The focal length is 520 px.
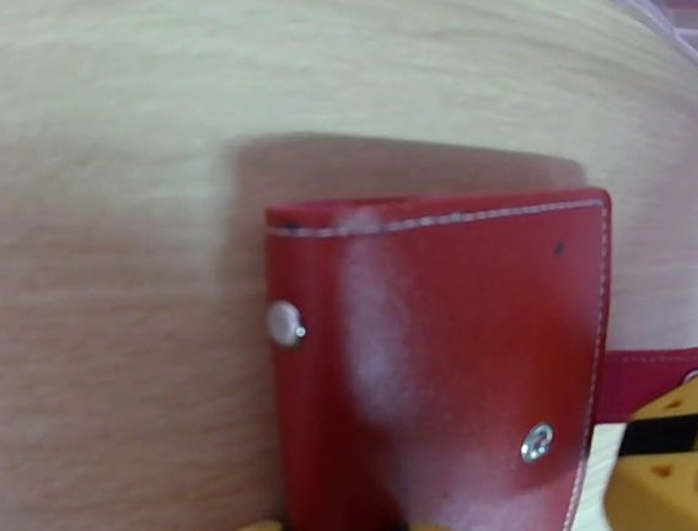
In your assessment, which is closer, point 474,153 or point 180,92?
point 180,92

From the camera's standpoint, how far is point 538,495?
10.5 cm

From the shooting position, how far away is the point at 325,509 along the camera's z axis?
78 mm

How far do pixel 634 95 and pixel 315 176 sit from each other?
97 millimetres

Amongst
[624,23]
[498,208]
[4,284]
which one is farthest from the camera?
[624,23]

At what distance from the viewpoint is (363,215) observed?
72 mm

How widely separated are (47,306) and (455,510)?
0.08m

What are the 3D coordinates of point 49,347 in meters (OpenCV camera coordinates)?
(-0.044, 0.012, 0.066)

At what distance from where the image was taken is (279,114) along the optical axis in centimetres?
7.7

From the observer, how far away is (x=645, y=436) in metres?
0.11

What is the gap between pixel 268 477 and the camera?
86mm

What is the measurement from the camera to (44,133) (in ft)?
0.20

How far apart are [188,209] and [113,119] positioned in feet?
0.06

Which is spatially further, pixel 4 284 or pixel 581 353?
pixel 581 353

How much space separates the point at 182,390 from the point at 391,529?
0.04 meters

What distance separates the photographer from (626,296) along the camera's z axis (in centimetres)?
12.7

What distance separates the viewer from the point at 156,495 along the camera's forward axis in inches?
3.03

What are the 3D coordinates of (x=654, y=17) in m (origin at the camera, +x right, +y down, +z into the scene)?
(0.090, -0.073, 0.116)

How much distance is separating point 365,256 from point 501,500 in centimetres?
6.5

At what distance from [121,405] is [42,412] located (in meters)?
0.01

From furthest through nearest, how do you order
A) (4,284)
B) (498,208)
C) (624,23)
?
(624,23), (498,208), (4,284)

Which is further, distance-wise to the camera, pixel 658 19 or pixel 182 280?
pixel 658 19

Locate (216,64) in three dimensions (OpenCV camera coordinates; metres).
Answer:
(-0.020, -0.030, 0.071)
